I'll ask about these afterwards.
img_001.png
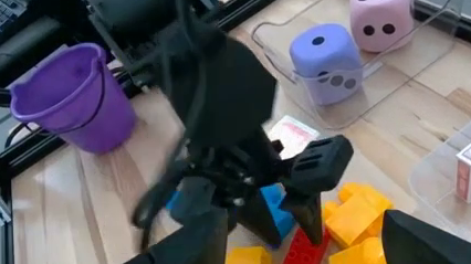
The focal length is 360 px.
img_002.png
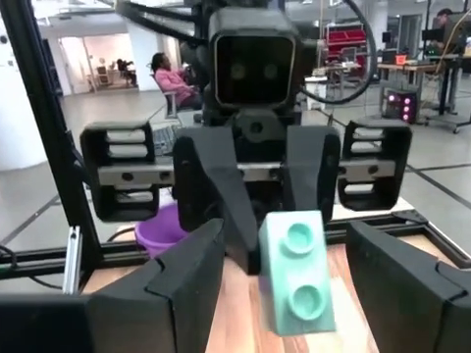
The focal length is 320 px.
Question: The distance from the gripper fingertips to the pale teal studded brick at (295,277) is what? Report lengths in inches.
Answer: 1.1 in

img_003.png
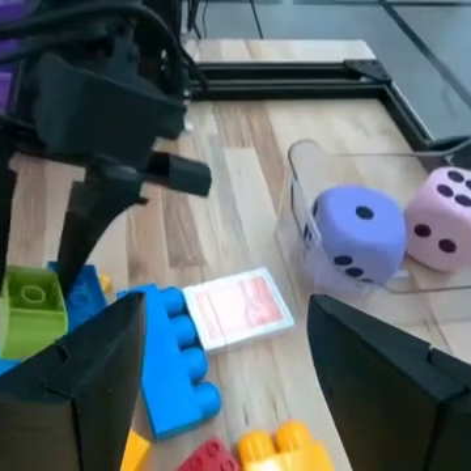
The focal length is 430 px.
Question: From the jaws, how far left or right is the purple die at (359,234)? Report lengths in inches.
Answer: right: 5.6 in

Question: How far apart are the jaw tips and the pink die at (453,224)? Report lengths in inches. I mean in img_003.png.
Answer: 15.6 in

